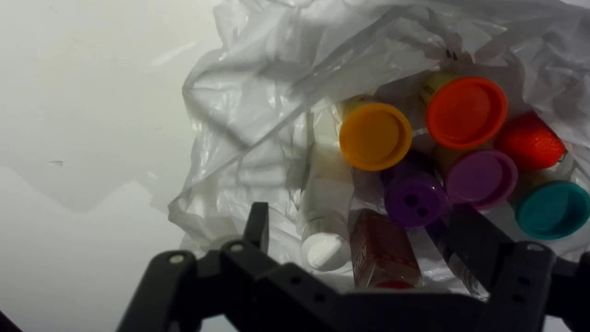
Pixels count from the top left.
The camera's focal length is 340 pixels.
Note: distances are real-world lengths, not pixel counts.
dist the spot at pixel (543,264) to the spot at pixel (504,86): 15.9 cm
the spot at pixel (88,235) range from camera: 37.9 cm
greater camera distance (the spot at pixel (461,255), the spot at pixel (356,308)): the spot at pixel (461,255)
